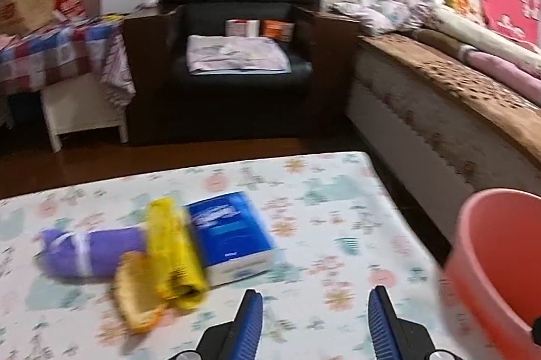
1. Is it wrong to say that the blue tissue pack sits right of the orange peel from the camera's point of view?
no
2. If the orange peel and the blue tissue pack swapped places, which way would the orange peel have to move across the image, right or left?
right
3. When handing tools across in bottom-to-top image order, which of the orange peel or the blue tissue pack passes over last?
the blue tissue pack
